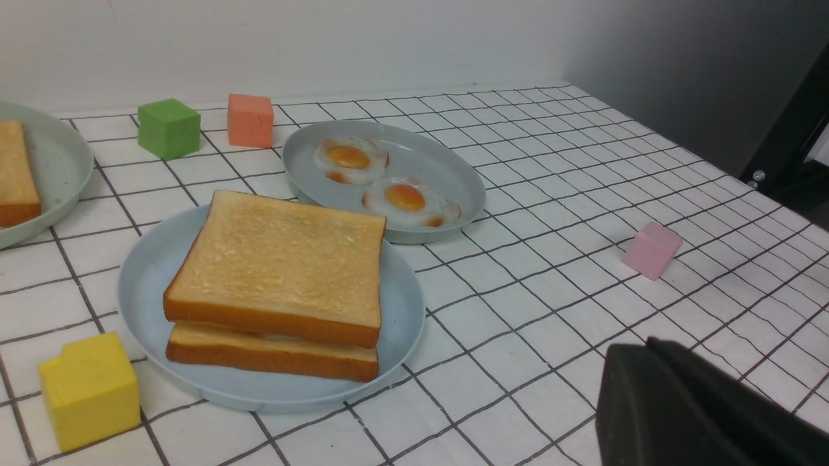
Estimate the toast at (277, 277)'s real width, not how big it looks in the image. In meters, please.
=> It's about 0.115 m across.
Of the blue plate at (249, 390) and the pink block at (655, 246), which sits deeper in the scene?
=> The pink block sits farther back.
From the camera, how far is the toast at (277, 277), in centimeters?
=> I'd estimate 34.6 cm.
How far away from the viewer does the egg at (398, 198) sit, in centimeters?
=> Estimated at 55.7 cm.
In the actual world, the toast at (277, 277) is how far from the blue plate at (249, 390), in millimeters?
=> About 66 mm apart.
